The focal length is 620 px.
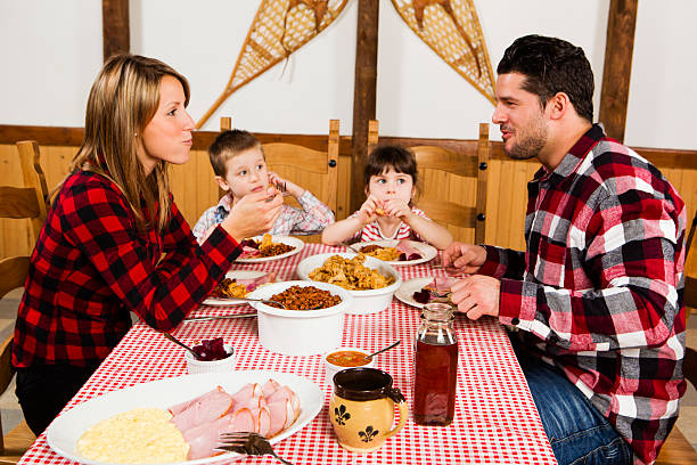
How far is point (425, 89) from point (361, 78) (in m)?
0.43

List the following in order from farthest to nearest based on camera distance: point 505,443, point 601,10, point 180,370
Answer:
1. point 601,10
2. point 180,370
3. point 505,443

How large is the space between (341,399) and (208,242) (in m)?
0.61

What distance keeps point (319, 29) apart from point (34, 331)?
2.83 m

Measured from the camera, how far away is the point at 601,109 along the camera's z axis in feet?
12.1

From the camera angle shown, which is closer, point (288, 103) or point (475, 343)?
point (475, 343)

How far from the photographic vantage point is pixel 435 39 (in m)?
3.80

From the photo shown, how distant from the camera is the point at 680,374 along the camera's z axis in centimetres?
141

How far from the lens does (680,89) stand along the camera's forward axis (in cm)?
370

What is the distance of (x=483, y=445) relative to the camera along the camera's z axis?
0.95 m

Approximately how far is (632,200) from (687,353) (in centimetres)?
48

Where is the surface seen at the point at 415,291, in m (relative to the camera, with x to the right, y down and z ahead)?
(0.18, 0.16, 1.69)

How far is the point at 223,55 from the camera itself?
3.92 metres

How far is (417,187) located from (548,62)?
1385 millimetres

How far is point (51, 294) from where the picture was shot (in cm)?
147

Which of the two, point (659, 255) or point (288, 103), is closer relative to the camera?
point (659, 255)

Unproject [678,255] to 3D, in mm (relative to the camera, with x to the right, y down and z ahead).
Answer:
(732, 52, 1376)

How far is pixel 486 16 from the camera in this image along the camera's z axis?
3.76 m

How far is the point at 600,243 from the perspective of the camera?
1342mm

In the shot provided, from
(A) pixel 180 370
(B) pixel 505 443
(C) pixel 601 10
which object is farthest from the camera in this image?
(C) pixel 601 10

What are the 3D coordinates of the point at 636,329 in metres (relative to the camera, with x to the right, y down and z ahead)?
(0.58, 0.20, 1.25)

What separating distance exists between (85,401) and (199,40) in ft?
10.9
